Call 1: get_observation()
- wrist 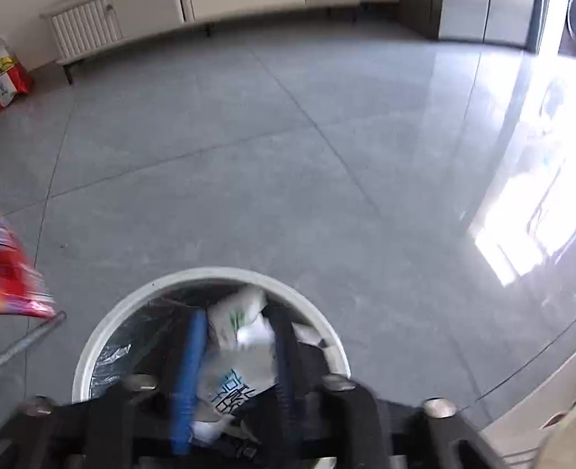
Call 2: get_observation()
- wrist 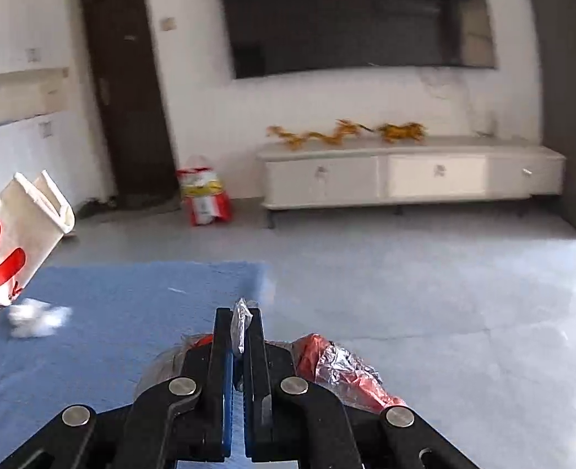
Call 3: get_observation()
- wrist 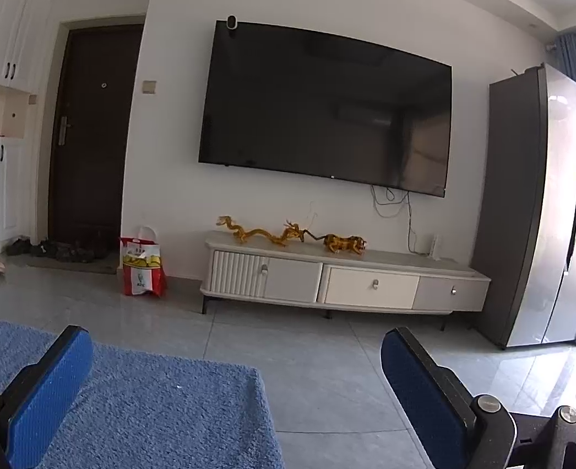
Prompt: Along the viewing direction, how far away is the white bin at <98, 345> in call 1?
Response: 272 mm

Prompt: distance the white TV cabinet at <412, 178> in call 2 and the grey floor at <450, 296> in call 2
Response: 726 mm

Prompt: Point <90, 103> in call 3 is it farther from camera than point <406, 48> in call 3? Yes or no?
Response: Yes

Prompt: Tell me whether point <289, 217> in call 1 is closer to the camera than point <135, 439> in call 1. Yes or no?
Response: No

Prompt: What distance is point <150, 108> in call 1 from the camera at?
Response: 1036 mm

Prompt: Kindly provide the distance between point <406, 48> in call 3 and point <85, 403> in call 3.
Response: 2400 mm

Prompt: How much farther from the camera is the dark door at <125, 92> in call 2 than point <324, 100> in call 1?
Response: 1485 mm

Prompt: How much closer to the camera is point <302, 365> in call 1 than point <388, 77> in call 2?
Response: 1613 mm

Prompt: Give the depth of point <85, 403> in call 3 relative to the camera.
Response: 384 mm

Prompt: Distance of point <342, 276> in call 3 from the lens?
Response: 1846 mm

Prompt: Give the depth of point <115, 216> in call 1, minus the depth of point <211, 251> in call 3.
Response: -1029 mm

